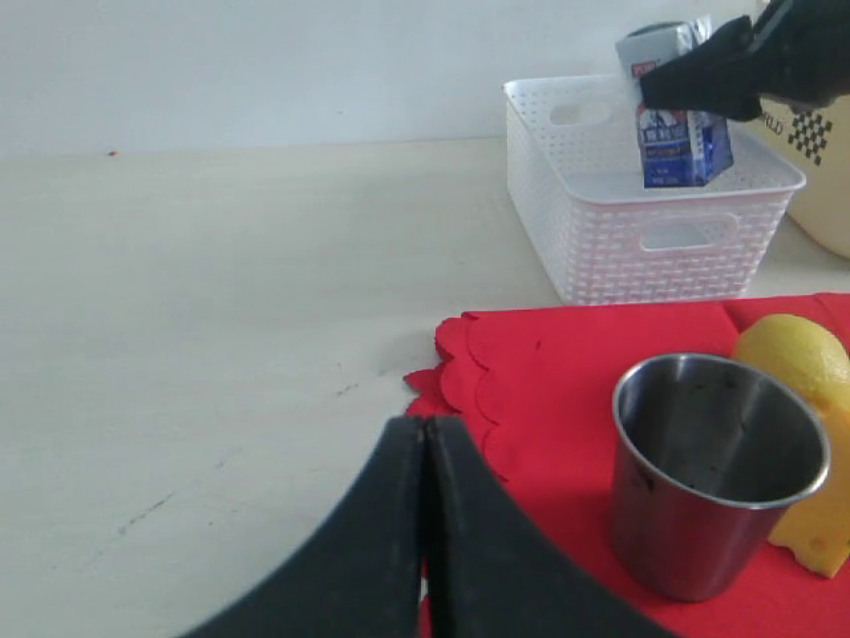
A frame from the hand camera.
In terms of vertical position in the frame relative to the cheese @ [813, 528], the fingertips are further up.
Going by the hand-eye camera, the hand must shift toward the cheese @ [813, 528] down.
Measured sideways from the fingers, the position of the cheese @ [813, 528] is 0.168 metres right.
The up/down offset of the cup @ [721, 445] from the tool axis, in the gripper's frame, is 0.094 metres down.
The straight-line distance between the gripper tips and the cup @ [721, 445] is 0.217 metres.
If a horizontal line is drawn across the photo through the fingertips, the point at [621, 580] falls below it.
